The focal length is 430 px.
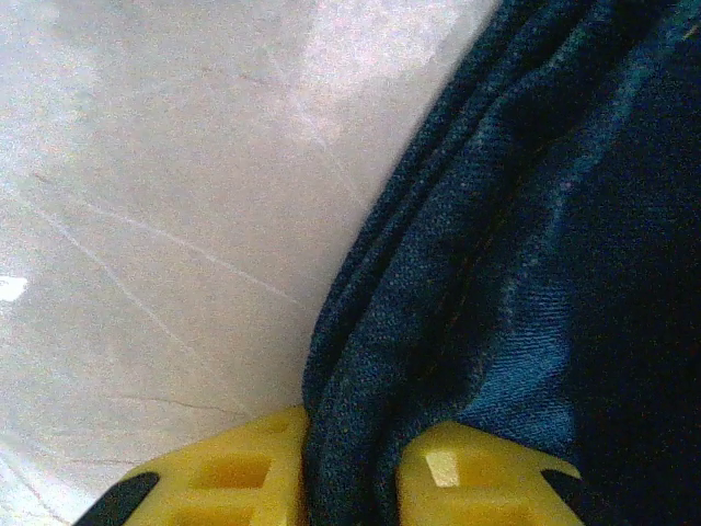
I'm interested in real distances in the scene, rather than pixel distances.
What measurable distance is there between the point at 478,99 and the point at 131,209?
5.7cm

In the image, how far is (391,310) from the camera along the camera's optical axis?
0.237 ft

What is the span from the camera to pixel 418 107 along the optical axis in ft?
0.222

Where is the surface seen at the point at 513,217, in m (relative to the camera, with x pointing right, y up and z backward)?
(0.029, 0.008, -0.073)

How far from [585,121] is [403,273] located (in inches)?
1.58

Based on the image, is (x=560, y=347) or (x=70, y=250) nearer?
(x=70, y=250)

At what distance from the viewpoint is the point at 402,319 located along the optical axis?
7.2 cm

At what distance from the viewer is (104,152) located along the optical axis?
57 mm

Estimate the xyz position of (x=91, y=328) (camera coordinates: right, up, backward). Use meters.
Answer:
(-0.040, -0.010, -0.068)

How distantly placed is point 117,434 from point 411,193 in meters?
0.069

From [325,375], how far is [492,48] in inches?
2.45

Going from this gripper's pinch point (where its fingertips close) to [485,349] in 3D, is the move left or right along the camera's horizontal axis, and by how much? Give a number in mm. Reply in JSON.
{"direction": "right", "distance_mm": 22}

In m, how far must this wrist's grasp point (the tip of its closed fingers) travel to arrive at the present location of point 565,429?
0.047

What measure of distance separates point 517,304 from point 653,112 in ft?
0.138

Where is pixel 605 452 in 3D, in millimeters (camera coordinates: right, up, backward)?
(60, -43, -97)

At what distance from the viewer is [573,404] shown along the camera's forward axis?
9.2 cm

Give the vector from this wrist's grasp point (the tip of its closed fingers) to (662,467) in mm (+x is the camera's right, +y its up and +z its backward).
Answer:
(71, -11, -4)

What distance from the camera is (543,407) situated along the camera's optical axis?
89mm

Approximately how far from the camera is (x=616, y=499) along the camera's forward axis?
9.9 centimetres

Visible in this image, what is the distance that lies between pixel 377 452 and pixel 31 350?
0.057 metres

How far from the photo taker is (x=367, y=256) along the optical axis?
7.5 cm

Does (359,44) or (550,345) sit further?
(550,345)

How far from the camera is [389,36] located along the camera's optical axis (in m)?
0.061

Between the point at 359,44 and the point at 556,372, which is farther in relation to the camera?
the point at 556,372
